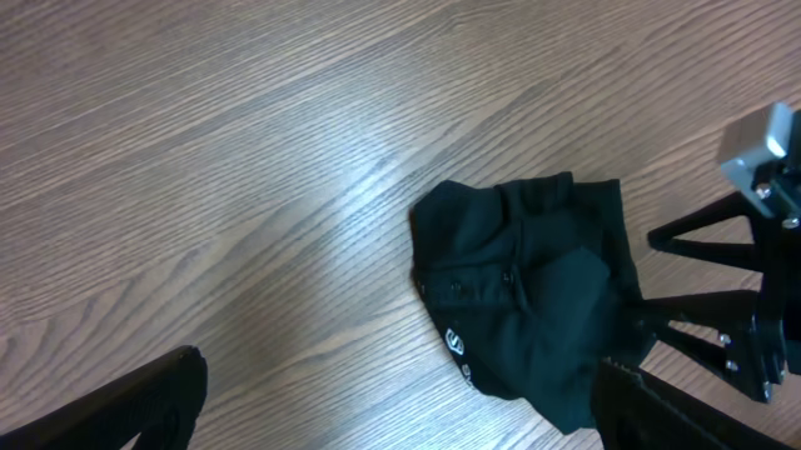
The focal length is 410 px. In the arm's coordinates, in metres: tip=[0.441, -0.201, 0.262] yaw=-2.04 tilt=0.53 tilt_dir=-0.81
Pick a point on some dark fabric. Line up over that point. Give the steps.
Dark fabric: pixel (523, 274)
Where the gripper would land: (341, 276)
Offset right in the image ≈ 0.133 m
Offset up in the image ≈ 0.007 m
Image right, in the arm's axes = (cos(yaw), sin(yaw)) = (cos(-2.04), sin(-2.04)) = (-0.452, -0.892)
Image up, in the arm's axes = (-sin(yaw), cos(yaw)) = (0.892, -0.452)
Move = offset right · image right + offset up · image up = 0.133 · (-0.452, -0.892) + 0.007 · (0.892, -0.452) = (-0.054, -0.122) m
New position = tip + move = (0.441, -0.201) + (-0.054, -0.122) = (0.387, -0.323) m
Length of the move = √((-0.054)² + (-0.122)²) = 0.133 m
Lined up already (within 0.02 m)? 0.133 ≥ 0.02, so no
